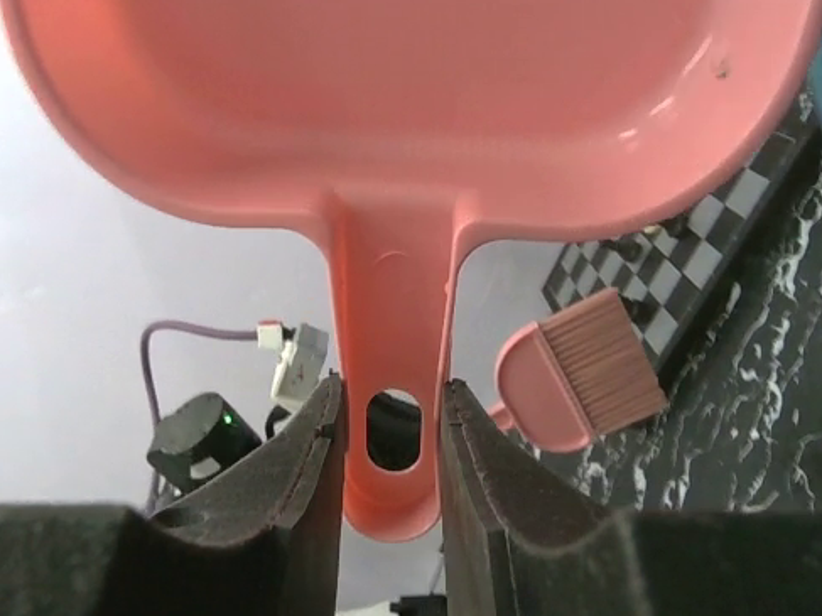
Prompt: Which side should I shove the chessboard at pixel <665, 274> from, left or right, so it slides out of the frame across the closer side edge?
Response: left

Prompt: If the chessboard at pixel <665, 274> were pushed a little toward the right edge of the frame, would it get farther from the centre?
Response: yes

